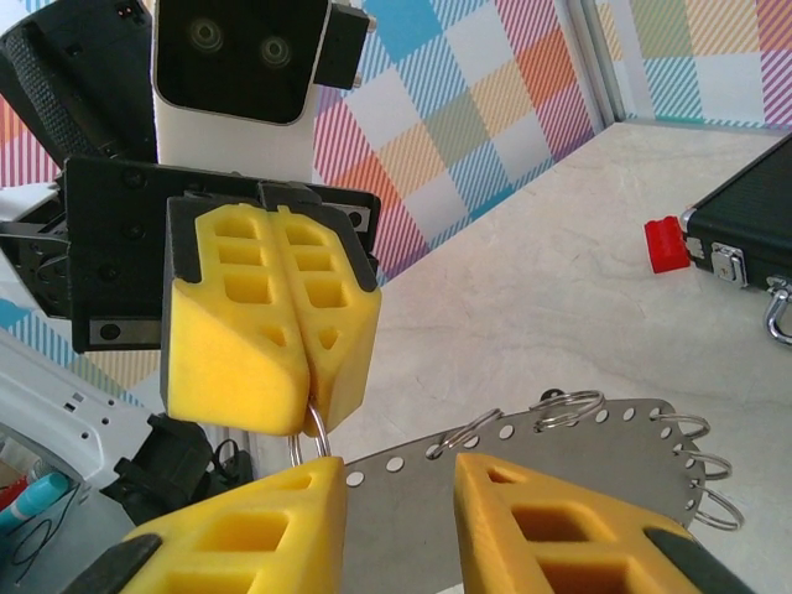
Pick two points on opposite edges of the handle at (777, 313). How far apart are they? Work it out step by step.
Physical size ≈ 4.8 cm
Opposite edges: (777, 277), (777, 340)
Apparent size = 340 − 277 = 63 px
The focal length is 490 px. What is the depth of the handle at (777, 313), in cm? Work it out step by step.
Distance from the camera = focal length × physical size ÷ apparent size = 490 × 4.8 ÷ 63 = 37.3 cm
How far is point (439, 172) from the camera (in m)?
0.770
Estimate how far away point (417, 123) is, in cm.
72.9
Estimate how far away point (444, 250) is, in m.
0.734
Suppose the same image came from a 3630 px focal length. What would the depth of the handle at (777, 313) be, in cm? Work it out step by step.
Distance from the camera = focal length × physical size ÷ apparent size = 3630 × 4.8 ÷ 63 = 276.6 cm
